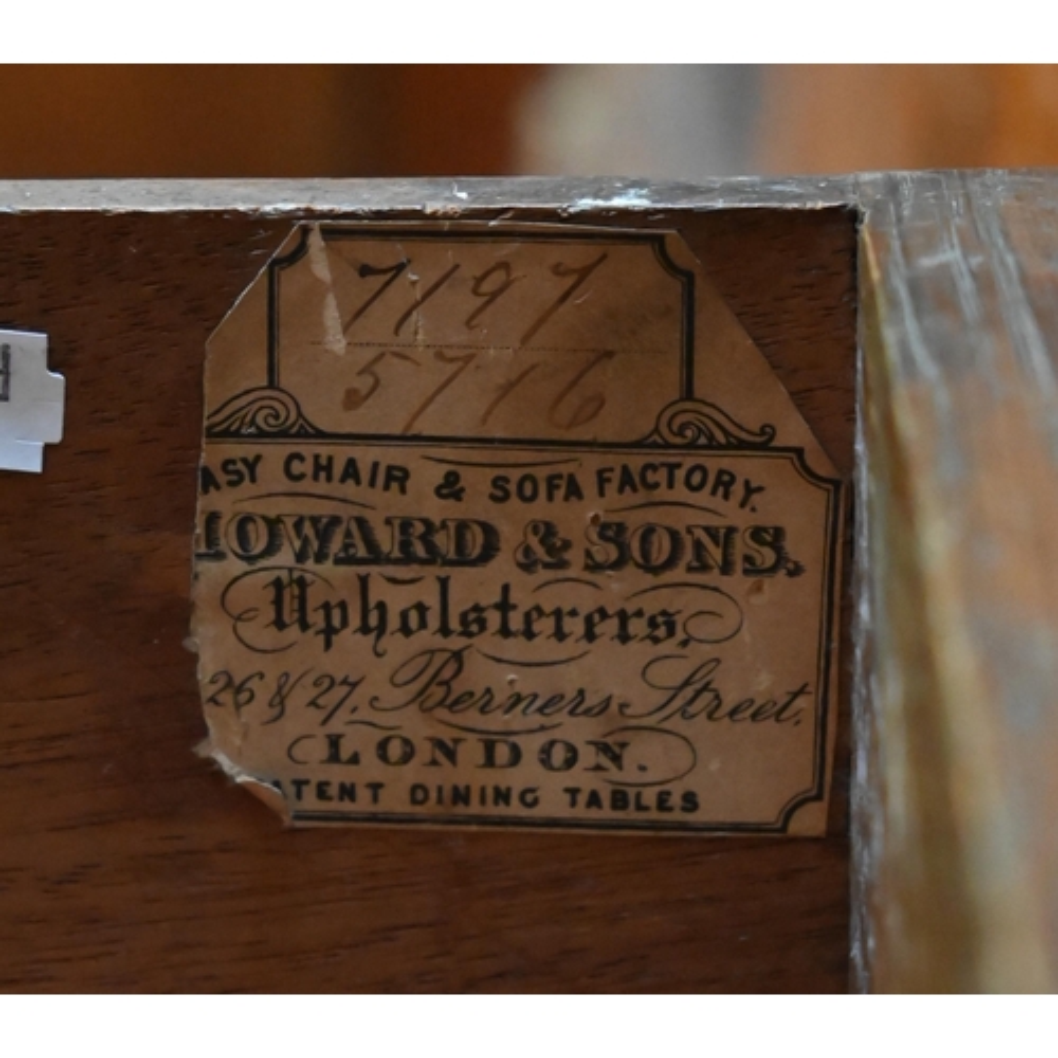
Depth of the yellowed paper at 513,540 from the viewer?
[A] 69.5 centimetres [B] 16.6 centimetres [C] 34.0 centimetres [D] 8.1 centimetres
[B]
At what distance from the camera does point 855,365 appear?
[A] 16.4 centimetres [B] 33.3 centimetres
[A]
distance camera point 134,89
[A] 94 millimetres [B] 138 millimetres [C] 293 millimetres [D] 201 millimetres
[D]
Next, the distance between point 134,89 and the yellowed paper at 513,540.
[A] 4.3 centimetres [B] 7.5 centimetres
[B]
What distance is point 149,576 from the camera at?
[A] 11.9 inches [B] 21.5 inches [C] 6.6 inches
[C]
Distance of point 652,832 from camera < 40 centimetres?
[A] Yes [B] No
[A]
